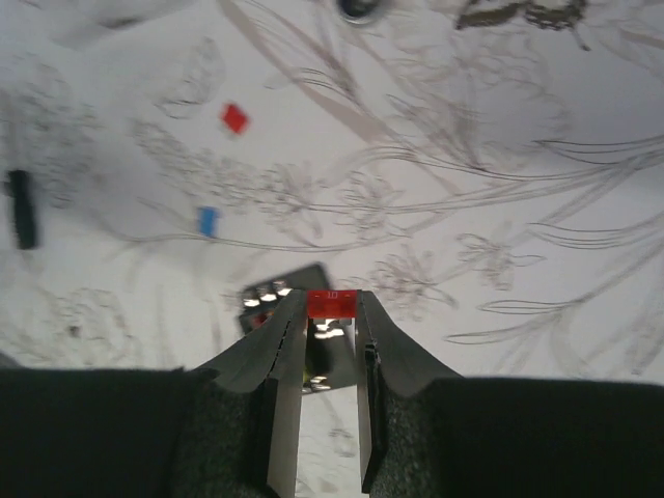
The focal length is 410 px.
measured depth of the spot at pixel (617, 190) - 20.3 centimeters.
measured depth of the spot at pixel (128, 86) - 31.2 centimeters.
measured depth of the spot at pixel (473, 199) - 23.0 centimeters.
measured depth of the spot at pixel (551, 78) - 20.5 centimeters.
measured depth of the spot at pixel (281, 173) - 27.4 centimeters.
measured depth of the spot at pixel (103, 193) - 34.3 centimeters.
